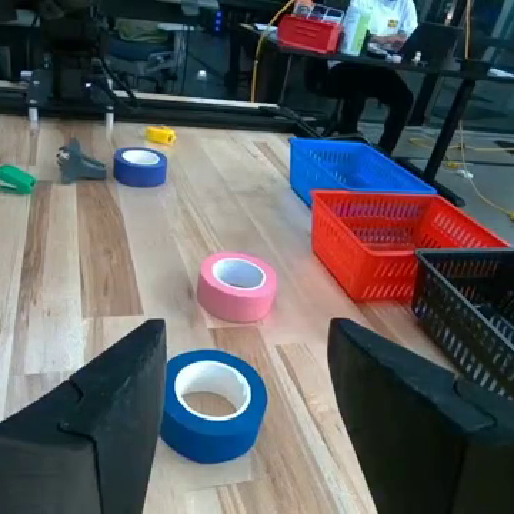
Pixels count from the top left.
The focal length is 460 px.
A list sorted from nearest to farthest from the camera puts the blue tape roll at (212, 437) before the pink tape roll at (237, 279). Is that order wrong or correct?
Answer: correct
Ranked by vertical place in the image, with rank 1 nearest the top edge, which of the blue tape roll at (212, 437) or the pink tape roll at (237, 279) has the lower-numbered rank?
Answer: the pink tape roll
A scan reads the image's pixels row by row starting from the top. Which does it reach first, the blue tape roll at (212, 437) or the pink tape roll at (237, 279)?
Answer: the pink tape roll
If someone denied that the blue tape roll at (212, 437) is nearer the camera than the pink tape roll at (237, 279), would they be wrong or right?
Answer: wrong
